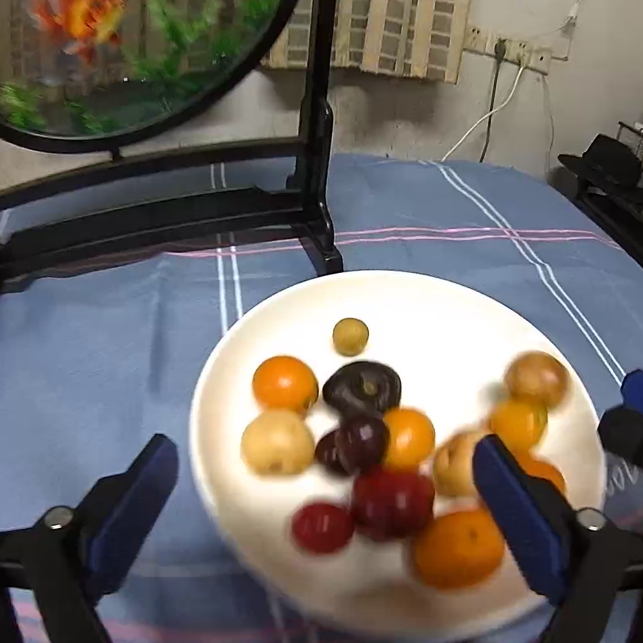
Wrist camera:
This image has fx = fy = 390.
- right or left: where does the white oval plate near column 449, row 339 have to go to get to the tan round fruit near column 278, row 446?
- Left.
- If the robot picked up the tan round fruit near column 278, row 446, which way would it have to carry it in the image to reach the white oval plate near column 449, row 339, down or up?
- Up.
- Seen from the camera, does the white oval plate near column 449, row 339 have to move closer or farther to get over to the tan round fruit near column 278, row 446?
- Closer.
- Do you think the tan round fruit near column 278, row 446 is narrow enough for the gripper fingers if they open to 16 mm? True or false?
- False.
